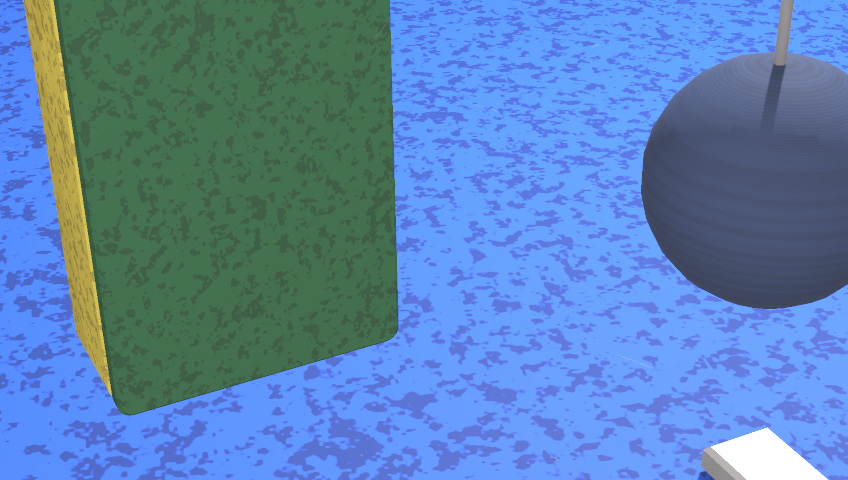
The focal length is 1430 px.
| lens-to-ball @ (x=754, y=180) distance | 0.343 m |
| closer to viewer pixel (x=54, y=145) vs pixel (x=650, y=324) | pixel (x=54, y=145) |
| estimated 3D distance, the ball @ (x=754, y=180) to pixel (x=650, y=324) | 0.292 m |
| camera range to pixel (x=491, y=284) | 0.661 m |
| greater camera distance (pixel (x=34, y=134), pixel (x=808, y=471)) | pixel (x=34, y=134) |
